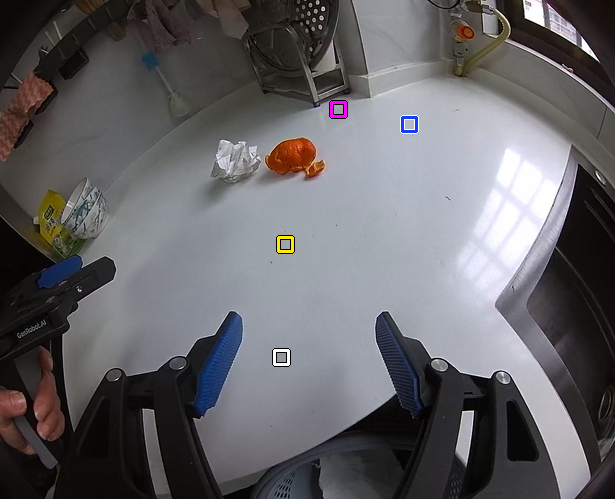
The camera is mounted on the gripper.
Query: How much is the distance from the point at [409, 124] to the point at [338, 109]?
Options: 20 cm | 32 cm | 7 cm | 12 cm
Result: 12 cm
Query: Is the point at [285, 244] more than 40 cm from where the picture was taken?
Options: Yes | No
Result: No
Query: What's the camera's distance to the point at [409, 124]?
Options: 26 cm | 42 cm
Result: 26 cm
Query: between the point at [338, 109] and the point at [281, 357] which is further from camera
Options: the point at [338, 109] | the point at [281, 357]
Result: the point at [338, 109]
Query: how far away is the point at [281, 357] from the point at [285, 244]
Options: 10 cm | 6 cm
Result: 10 cm
